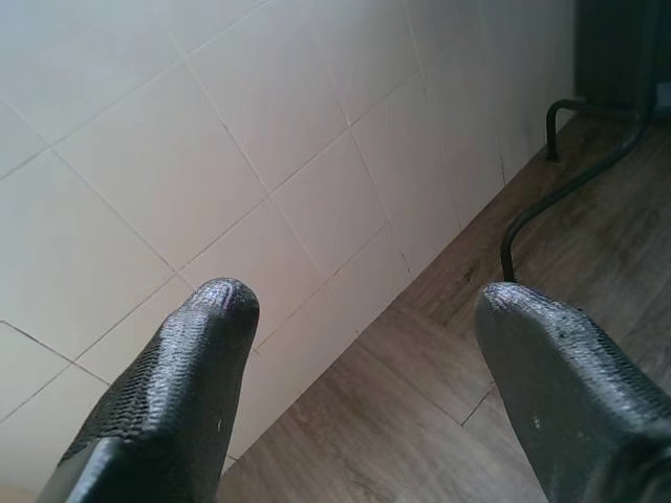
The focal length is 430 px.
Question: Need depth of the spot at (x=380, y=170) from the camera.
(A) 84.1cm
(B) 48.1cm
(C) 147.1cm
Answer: A

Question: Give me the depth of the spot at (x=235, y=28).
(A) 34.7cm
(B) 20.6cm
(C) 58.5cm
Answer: C

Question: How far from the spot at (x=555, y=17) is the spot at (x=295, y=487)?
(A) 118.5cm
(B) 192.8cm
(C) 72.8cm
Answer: A

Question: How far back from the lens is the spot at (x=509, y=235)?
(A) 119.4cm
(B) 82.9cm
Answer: B

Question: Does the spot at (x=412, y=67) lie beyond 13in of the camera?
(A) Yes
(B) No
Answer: A

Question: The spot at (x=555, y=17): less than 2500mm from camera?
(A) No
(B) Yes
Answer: B

